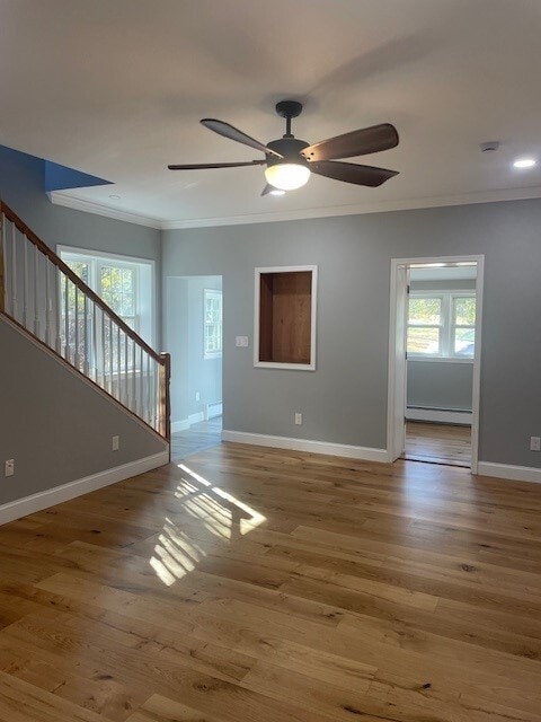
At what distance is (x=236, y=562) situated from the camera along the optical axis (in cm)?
311

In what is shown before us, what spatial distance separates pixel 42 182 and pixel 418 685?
504cm

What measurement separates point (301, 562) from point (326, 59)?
8.84 feet

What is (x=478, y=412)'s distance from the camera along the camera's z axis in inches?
194

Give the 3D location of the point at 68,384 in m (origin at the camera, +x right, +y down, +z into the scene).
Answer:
(-1.60, 0.18, 4.11)

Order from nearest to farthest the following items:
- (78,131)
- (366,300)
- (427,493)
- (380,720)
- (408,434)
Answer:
1. (380,720)
2. (78,131)
3. (427,493)
4. (366,300)
5. (408,434)

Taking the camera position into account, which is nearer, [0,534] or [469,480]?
[0,534]

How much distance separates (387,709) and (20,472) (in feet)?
9.58

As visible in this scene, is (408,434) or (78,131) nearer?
(78,131)

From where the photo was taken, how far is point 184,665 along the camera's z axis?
7.11 ft

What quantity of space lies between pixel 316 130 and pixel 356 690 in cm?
297

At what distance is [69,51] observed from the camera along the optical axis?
2.32 m

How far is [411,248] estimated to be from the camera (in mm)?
5156

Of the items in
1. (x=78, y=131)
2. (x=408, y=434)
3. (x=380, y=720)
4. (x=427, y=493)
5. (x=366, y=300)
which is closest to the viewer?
(x=380, y=720)

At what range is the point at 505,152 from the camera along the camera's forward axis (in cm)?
362

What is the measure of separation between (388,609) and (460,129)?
280cm

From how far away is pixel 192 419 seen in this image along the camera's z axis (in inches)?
292

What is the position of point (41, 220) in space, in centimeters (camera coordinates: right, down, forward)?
(-221, -135, 500)

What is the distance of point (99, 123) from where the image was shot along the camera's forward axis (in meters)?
3.17

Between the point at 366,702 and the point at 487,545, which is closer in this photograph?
the point at 366,702

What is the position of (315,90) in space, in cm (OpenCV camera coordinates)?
(23, -139, 267)

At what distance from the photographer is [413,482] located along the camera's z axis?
15.7 feet

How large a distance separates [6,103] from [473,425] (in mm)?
4497
